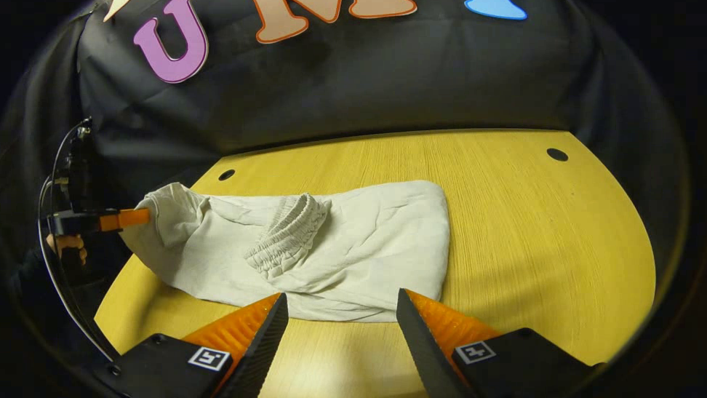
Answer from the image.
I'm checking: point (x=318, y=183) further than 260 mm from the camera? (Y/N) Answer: Y
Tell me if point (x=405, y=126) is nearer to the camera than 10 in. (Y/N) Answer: N
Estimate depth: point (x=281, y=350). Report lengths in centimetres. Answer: The camera is 21.0 cm from point (x=281, y=350).
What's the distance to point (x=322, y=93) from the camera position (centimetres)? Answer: Around 52.0 cm.
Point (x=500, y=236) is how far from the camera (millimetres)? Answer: The camera is 276 mm from point (x=500, y=236).
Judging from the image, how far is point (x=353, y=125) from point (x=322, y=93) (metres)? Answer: The distance is about 0.130 m.
